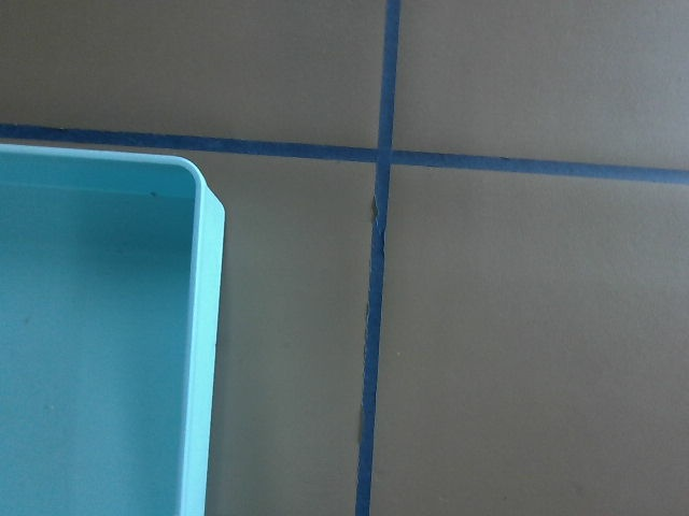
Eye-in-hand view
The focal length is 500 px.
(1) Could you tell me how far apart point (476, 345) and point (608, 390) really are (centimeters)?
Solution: Approx. 10.6cm.
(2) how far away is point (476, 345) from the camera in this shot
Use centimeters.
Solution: Approx. 36.5cm.
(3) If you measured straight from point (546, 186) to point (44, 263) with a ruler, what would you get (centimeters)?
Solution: Approx. 36.5cm.
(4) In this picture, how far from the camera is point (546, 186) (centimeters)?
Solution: Approx. 36.7cm.
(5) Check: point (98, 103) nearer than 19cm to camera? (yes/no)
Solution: No.
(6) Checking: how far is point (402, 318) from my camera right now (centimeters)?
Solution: Approx. 36.3cm.
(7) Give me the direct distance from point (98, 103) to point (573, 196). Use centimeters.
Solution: Approx. 35.0cm.
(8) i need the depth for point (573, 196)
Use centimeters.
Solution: Approx. 36.8cm.
